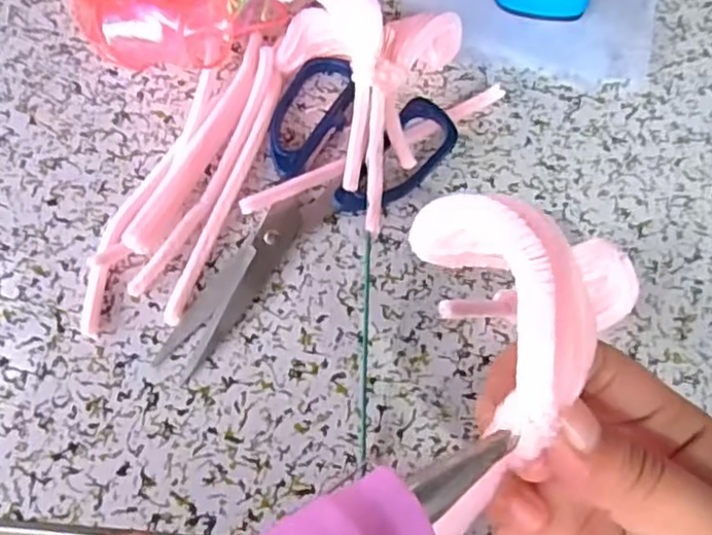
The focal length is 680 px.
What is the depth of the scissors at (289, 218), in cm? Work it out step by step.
Opposite edges: (440, 107), (182, 382)
Real size parallel to the image plane ≈ 18.1 cm
Size in pixels = √((440 − 182)² + (382 − 107)²) = 377 px
Depth = focal length × real size ÷ size in pixels = 680 × 18.1 ÷ 377 = 32.6 cm
